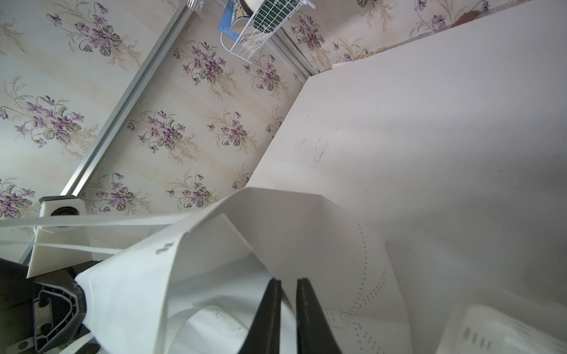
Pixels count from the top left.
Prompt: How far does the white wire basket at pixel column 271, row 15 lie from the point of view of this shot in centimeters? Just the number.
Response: 33.1

